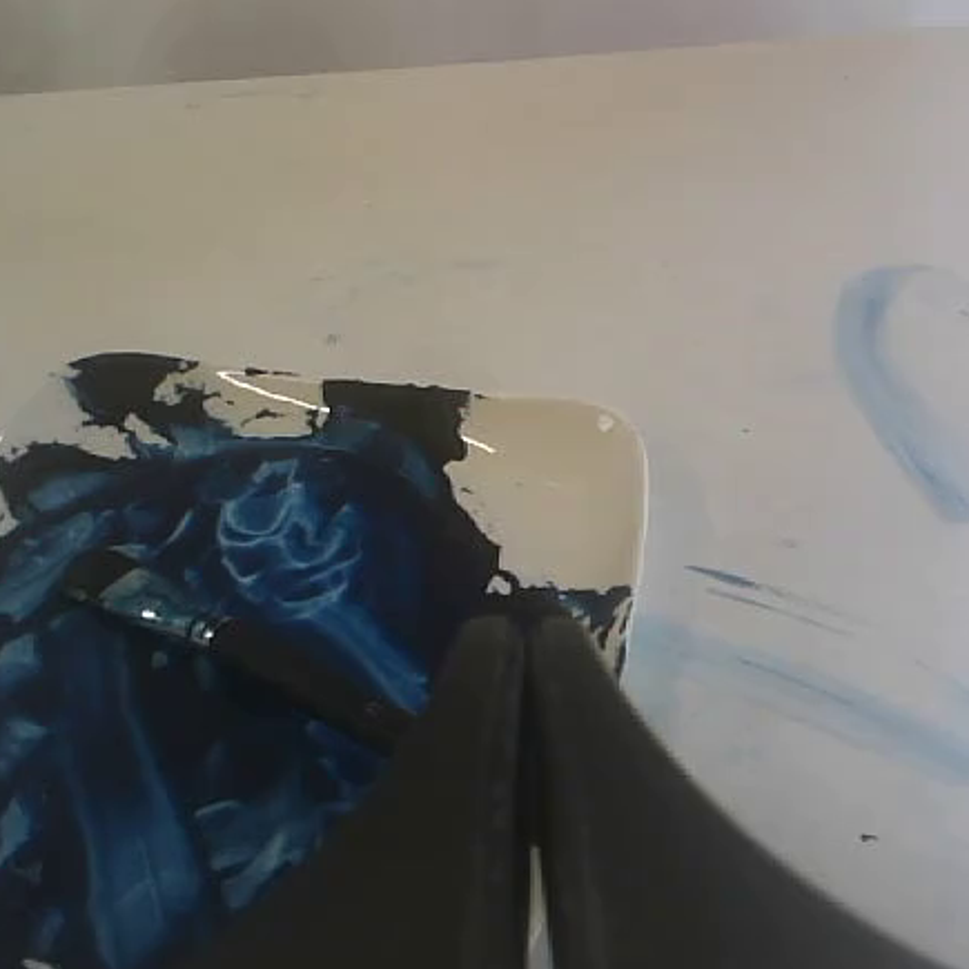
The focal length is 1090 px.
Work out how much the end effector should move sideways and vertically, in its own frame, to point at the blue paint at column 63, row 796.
The gripper should go 116 mm left and 123 mm down.
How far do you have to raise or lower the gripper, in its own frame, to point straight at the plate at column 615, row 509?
In gripper coordinates, the vertical correction needed to align with the plate at column 615, row 509 is 72 mm down.
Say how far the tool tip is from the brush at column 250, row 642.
The brush at column 250, row 642 is 213 mm away.
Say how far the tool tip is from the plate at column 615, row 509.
The plate at column 615, row 509 is 218 mm away.
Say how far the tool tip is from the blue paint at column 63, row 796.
The blue paint at column 63, row 796 is 218 mm away.
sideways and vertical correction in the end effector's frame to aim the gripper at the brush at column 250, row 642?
The alignment correction needed for the brush at column 250, row 642 in the gripper frame is 73 mm left and 99 mm down.
